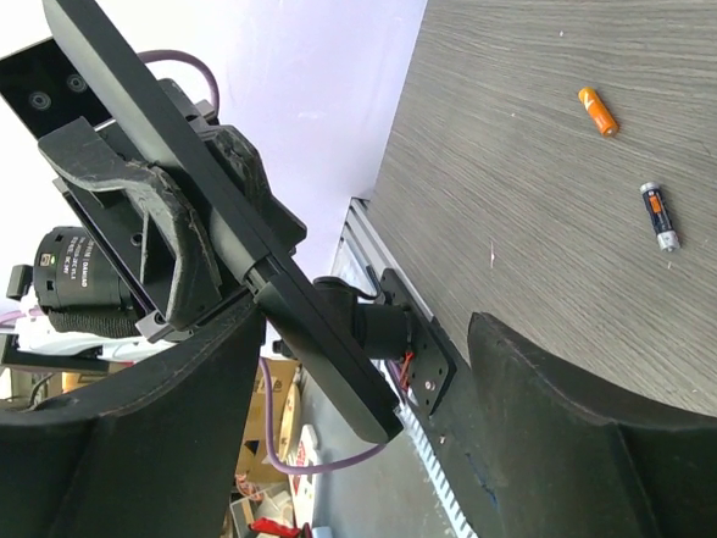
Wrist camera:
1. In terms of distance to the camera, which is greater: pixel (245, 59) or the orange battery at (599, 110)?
pixel (245, 59)
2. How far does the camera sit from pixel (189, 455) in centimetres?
9.2
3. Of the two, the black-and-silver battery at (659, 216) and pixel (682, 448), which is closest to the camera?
pixel (682, 448)
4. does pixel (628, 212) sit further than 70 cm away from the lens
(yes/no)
no
